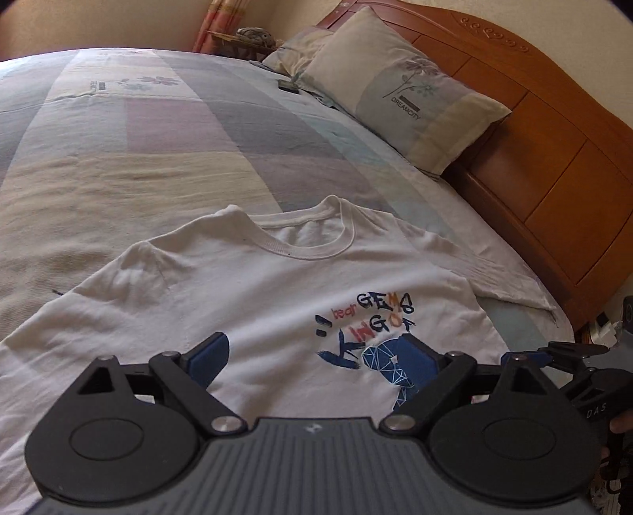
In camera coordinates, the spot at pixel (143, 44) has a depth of 53.1 in.
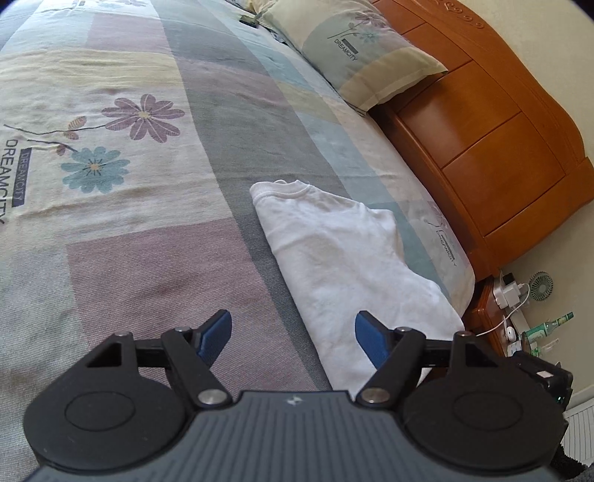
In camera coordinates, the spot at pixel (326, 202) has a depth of 13.9 in.
